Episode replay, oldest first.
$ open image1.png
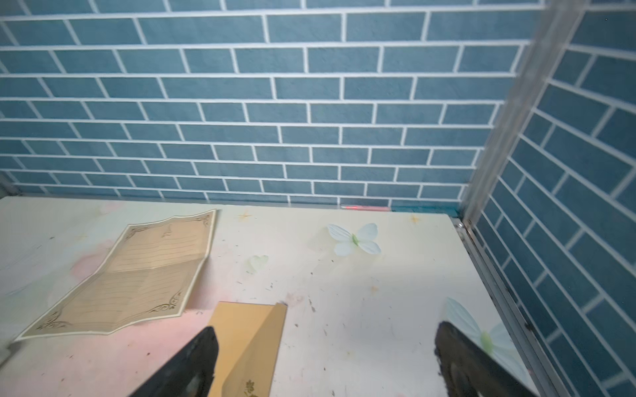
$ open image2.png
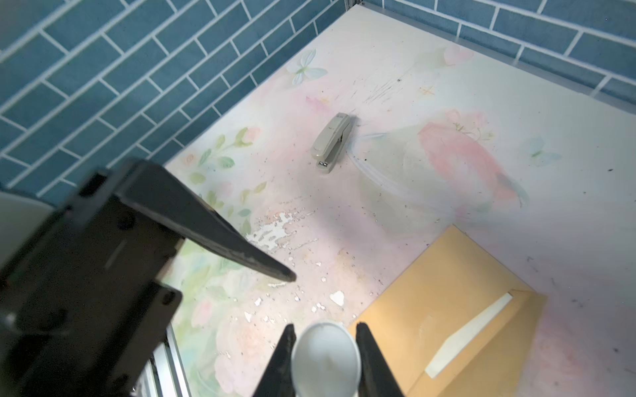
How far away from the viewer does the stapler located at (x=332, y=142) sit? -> That's 380 millimetres.
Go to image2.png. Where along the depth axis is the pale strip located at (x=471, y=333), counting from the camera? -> Depth: 263 millimetres.
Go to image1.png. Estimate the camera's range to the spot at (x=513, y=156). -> The camera is 395 millimetres from the spot at (x=513, y=156).
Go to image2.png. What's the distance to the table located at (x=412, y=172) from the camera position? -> Around 359 millimetres.
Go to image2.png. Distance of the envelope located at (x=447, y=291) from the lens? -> Looks like 285 millimetres.
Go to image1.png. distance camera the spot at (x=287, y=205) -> The spot at (x=287, y=205) sits about 564 millimetres away.
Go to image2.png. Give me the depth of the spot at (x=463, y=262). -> 293 millimetres, roughly.
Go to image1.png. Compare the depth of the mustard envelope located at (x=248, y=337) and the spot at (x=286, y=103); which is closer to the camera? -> The mustard envelope located at (x=248, y=337) is closer.
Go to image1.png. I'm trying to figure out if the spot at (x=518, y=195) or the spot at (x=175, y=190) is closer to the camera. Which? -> The spot at (x=518, y=195) is in front.
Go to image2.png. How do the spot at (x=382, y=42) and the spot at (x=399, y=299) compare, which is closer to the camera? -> It looks like the spot at (x=399, y=299) is nearer.
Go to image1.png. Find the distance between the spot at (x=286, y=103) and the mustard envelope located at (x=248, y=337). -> Just about 375 millimetres.
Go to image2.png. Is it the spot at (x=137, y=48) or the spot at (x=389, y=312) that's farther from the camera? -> The spot at (x=137, y=48) is further away.
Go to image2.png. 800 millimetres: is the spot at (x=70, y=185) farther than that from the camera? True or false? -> False
